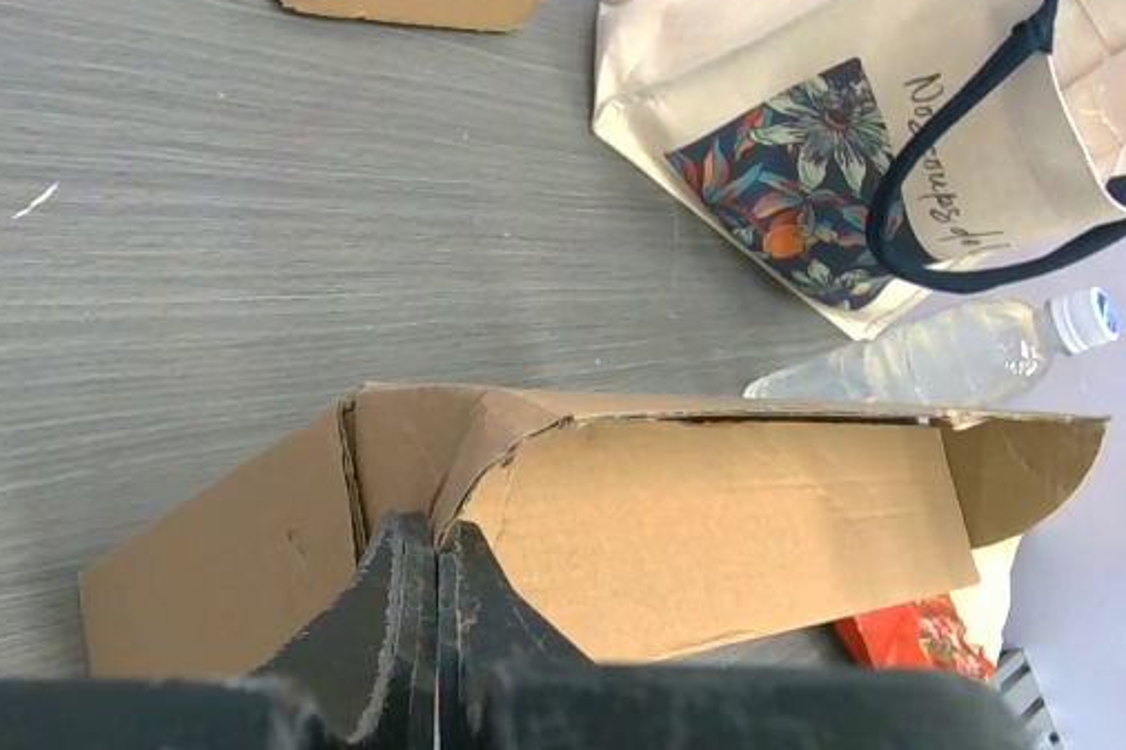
After spinning the image half a turn, is the lid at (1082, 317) on the right-hand side?
1) no 2) yes
Answer: 1)
Would it be wrong to say the lid is in the left half of the picture?
1) no 2) yes
Answer: 2)
